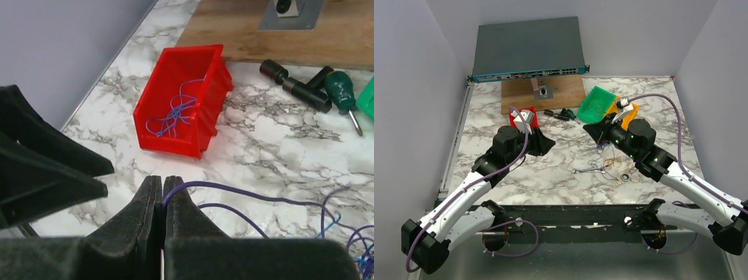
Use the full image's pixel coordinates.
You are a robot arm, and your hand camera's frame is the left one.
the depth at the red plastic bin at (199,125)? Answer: 45.2 cm
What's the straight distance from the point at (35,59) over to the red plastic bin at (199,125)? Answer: 44.7 cm
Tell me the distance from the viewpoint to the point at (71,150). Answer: 28.2 cm
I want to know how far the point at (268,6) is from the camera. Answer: 56.9 cm
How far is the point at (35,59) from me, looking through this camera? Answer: 67.1 cm
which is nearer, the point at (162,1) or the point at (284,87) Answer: the point at (284,87)
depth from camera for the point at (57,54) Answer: 70.4 cm
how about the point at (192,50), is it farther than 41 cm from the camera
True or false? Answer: true
